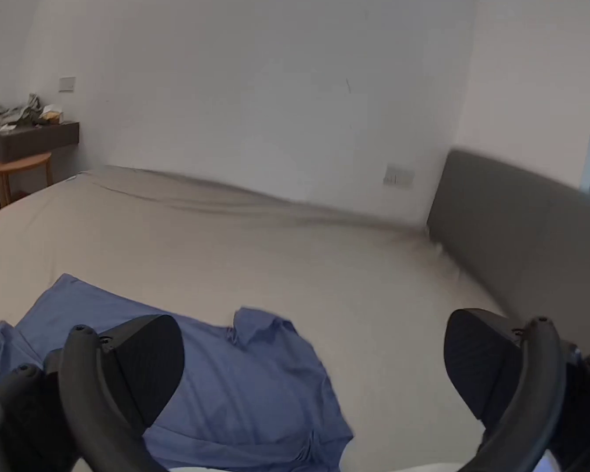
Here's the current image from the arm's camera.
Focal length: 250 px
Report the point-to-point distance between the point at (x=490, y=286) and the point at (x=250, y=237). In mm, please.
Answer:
956
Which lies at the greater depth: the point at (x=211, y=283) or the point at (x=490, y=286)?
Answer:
point at (x=490, y=286)
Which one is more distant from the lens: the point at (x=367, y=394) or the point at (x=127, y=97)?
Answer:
point at (x=127, y=97)
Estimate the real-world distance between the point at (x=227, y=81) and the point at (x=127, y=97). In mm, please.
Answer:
623
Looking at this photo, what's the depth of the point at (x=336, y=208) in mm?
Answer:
1372
